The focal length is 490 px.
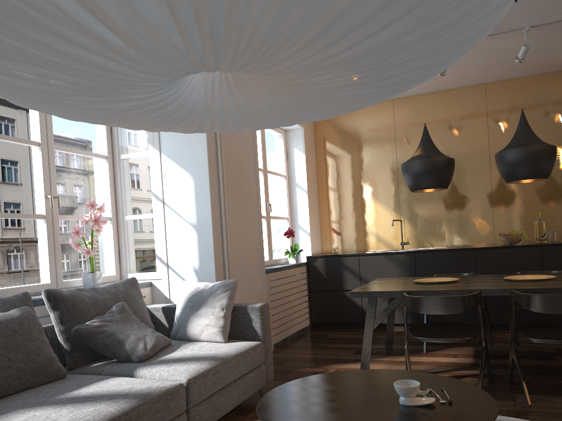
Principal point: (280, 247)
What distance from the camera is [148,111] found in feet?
4.32

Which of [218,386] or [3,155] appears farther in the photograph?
[3,155]

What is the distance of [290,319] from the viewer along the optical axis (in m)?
5.32

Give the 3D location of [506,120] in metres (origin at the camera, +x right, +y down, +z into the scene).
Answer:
(2.61, -1.47, 5.63)

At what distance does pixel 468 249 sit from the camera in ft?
17.0

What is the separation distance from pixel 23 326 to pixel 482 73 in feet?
16.7

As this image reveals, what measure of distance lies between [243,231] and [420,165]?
5.37 ft

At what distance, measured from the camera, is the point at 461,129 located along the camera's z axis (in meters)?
5.81

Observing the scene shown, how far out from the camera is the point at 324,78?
1.13 m

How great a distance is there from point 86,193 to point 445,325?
57.3 metres

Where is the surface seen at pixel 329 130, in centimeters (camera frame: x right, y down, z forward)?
(64, -154, 644)

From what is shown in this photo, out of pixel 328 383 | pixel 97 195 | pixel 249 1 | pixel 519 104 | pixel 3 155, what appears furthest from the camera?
pixel 3 155

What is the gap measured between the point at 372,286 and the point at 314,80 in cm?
286

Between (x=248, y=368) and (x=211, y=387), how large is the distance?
465mm

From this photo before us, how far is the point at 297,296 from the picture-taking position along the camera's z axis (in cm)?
555

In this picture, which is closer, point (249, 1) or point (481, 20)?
point (249, 1)

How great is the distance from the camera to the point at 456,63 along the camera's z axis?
16.3 ft

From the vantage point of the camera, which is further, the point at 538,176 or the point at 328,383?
the point at 538,176

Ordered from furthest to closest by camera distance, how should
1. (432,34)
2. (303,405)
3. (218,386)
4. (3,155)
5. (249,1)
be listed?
(3,155), (218,386), (303,405), (432,34), (249,1)

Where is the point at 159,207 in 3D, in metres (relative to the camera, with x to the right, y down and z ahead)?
(-1.02, -0.33, 4.07)

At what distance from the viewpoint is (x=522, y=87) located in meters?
5.55

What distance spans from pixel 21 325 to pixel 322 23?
7.29 feet

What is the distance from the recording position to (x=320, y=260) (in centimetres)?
580
